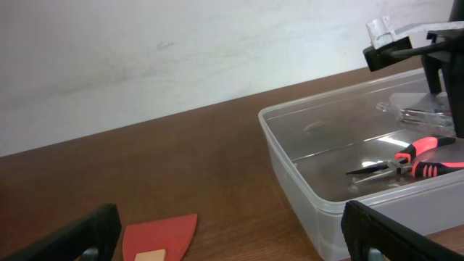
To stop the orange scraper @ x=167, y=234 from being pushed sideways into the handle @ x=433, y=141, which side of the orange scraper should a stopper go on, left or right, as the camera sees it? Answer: Right.
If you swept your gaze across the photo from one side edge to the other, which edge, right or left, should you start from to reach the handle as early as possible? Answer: Right.
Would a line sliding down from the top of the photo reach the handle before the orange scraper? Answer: Yes.
